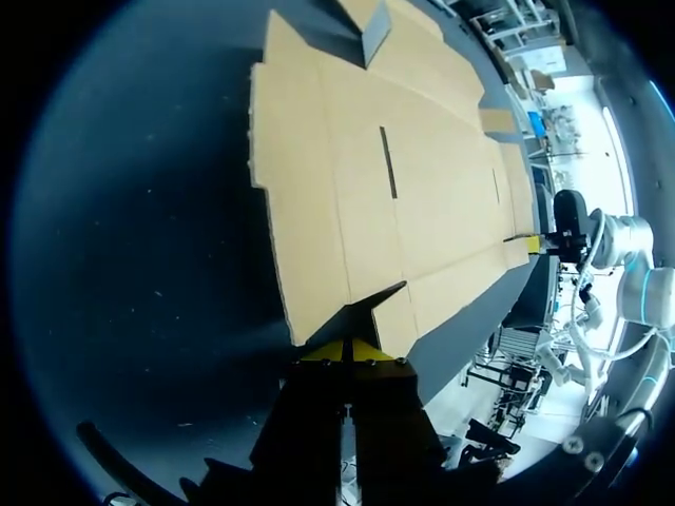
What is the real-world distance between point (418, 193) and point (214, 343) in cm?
13.1

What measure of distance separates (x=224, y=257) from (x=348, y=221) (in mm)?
54

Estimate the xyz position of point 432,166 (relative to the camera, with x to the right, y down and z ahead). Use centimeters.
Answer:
(5.9, -6.6, 13.6)

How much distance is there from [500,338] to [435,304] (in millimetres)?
1874

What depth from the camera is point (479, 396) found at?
2284 millimetres

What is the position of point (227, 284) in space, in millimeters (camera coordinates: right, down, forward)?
(-43, 8, 71)

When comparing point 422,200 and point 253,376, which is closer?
point 253,376

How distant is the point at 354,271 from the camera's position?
0.100 meters

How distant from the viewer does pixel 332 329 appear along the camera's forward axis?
0.324 feet

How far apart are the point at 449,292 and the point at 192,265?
6.17 inches

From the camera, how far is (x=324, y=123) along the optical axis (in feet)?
0.284

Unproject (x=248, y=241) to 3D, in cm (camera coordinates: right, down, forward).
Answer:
(-3.6, -0.7, 7.5)

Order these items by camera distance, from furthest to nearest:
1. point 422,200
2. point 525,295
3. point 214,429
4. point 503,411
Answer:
point 503,411, point 525,295, point 422,200, point 214,429

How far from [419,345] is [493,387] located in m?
3.991

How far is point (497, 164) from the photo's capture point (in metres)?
0.225

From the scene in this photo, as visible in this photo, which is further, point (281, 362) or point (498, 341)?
point (498, 341)

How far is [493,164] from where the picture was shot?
21.5 cm

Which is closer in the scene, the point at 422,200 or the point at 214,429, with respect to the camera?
the point at 214,429

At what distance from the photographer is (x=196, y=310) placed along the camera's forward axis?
6.4cm

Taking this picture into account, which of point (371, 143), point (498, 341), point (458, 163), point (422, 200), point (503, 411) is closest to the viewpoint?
point (371, 143)

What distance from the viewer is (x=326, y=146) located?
8.7 cm

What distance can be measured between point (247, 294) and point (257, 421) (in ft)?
0.198

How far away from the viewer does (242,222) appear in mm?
73
